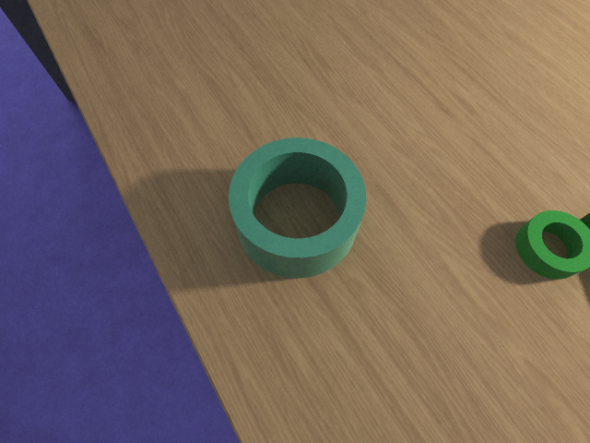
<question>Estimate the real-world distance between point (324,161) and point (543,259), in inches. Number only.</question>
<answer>7</answer>
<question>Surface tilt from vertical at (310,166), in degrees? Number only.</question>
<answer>0</answer>
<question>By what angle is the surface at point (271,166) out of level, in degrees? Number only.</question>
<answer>90</answer>
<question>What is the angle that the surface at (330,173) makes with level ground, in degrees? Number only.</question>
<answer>90</answer>
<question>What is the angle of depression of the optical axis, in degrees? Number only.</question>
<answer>64</answer>
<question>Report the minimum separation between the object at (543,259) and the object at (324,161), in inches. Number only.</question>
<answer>5</answer>
